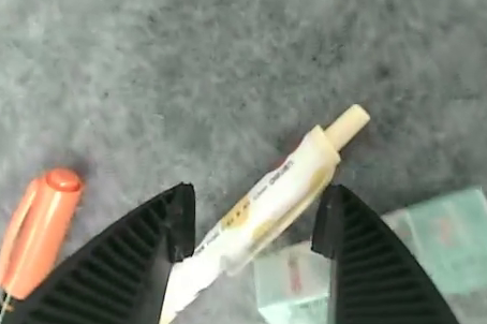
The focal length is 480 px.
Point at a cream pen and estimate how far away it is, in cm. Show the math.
Location: (267, 202)
Edges: (241, 199), (277, 235)
Size in pixels = √((277 - 241)² + (235 - 199)²) = 51 px
Real size ≈ 1.3 cm
Distance from the camera = focal length × real size / size in pixels = 480 × 1.3 / 51 = 12.2 cm
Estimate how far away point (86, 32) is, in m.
0.135
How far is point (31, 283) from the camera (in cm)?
14.1
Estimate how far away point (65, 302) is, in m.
0.087
